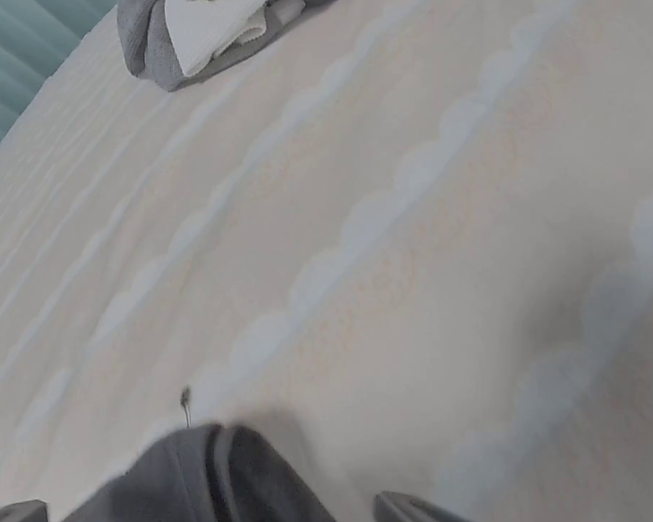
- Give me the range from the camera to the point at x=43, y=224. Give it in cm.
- approx. 28.2 centimetres
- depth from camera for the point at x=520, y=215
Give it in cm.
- approx. 11.7 centimetres
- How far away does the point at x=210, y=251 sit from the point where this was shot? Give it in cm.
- approx. 16.1 centimetres
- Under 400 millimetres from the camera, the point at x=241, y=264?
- yes
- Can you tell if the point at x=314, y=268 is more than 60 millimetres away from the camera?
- yes
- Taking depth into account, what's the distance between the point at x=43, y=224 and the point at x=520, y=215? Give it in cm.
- approx. 35.9 centimetres
